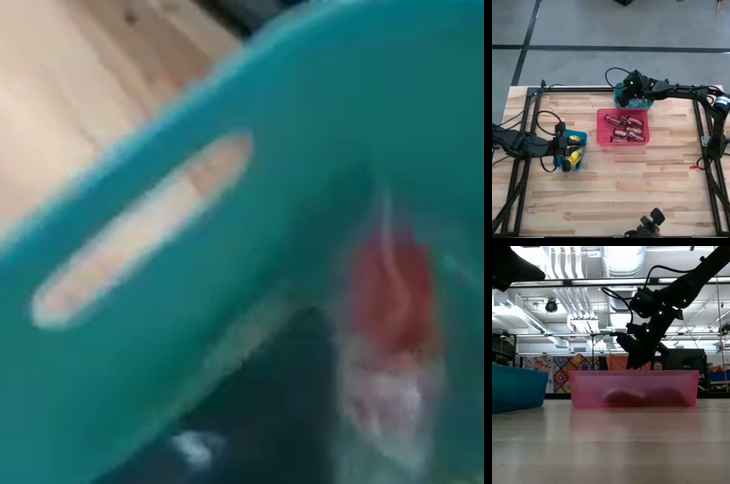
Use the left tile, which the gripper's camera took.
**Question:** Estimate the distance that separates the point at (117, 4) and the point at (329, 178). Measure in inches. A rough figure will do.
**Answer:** 4in

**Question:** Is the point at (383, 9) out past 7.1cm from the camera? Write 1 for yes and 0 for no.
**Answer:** 1

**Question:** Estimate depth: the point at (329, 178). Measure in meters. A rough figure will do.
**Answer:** 0.18m

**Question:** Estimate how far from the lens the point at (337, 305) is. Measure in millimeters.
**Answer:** 196mm

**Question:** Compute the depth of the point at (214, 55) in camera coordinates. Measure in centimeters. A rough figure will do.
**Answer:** 24cm

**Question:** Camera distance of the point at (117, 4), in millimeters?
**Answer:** 249mm

